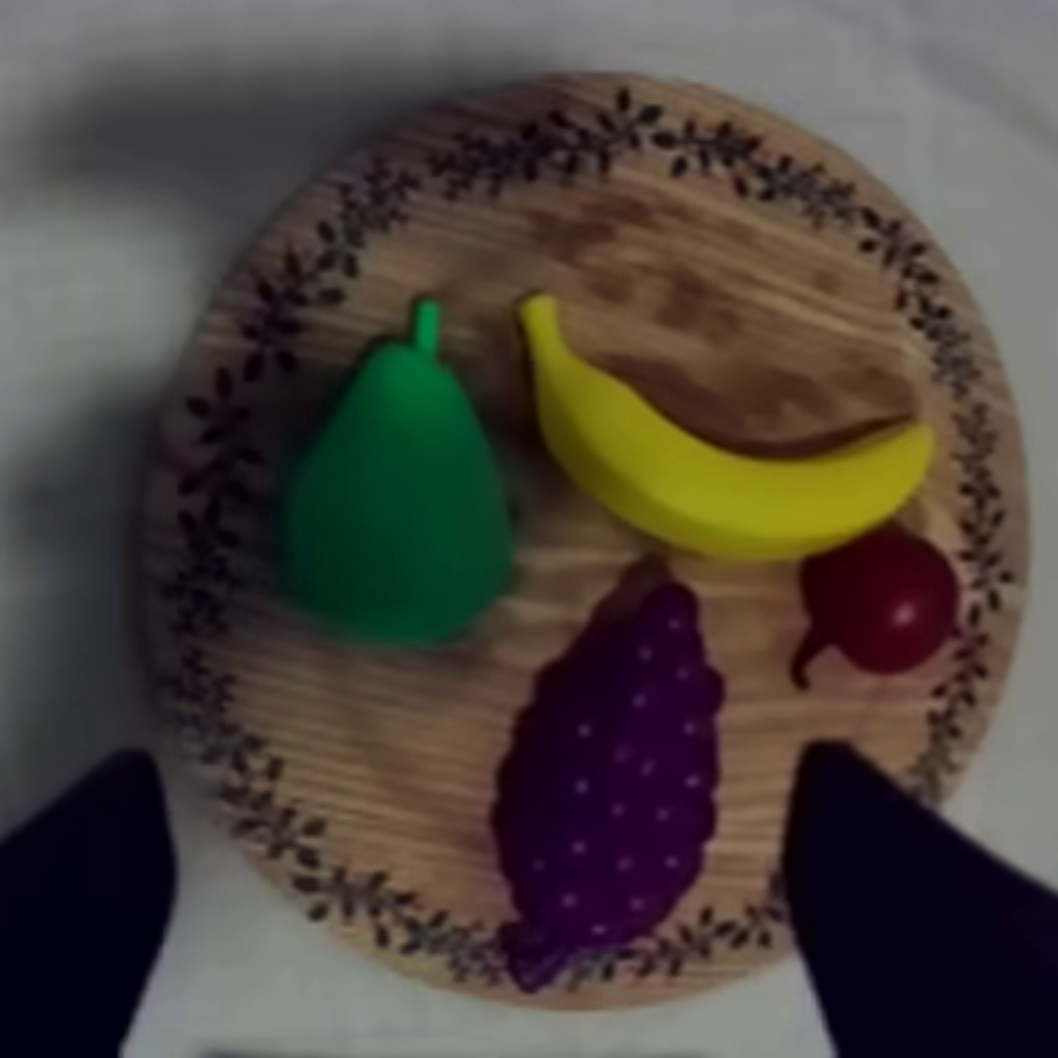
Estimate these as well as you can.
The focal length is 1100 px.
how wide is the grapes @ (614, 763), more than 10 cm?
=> no
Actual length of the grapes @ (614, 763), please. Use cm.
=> 11.3
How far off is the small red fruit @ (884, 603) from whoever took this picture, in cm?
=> 33.1
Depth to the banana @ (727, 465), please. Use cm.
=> 31.7
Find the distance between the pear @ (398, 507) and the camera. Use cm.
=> 27.7
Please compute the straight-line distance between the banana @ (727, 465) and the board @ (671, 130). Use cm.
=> 11.0
